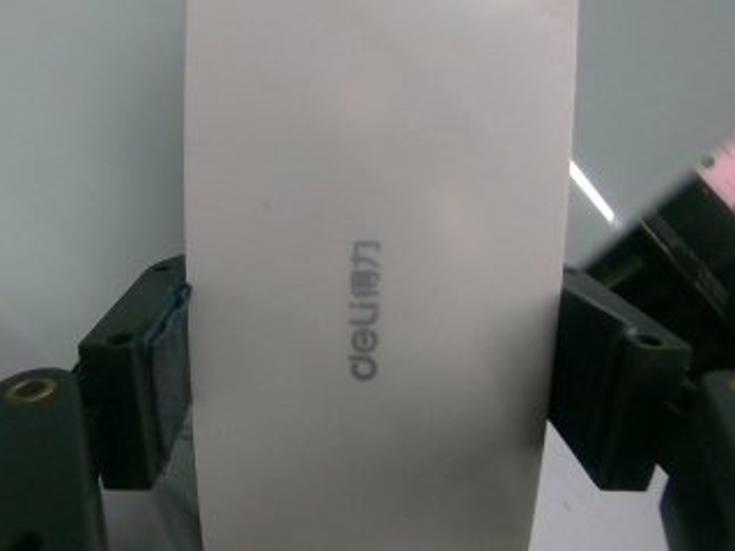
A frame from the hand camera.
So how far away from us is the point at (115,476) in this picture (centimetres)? 6.9 cm
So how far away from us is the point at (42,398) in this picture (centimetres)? 6.0 cm
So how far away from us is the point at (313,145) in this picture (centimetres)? 8.3 cm
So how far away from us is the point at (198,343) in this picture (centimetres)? 8.5 cm
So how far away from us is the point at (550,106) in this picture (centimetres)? 8.5 cm
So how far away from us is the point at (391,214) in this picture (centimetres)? 8.5 cm
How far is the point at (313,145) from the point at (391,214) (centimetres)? 1.7 cm
